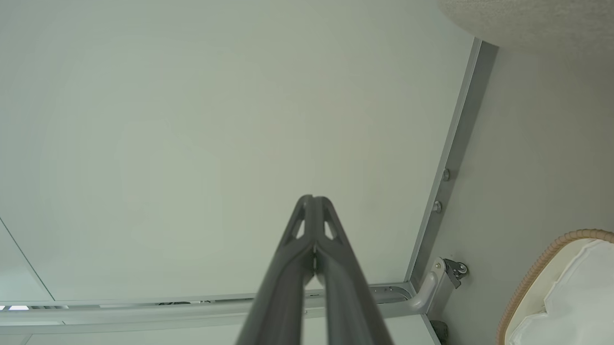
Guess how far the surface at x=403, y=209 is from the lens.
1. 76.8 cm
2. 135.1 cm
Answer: 1. 76.8 cm
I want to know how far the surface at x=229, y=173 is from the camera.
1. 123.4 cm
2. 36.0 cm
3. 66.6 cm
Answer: 3. 66.6 cm
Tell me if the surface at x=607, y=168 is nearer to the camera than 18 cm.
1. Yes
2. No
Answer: 2. No
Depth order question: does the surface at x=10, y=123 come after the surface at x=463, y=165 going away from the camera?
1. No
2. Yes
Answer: 1. No
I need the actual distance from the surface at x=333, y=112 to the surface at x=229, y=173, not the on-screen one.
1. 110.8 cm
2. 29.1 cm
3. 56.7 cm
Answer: 2. 29.1 cm
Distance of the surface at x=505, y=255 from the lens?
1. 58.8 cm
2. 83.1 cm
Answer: 1. 58.8 cm
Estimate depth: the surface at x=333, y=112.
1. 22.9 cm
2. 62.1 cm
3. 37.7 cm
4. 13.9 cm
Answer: 2. 62.1 cm
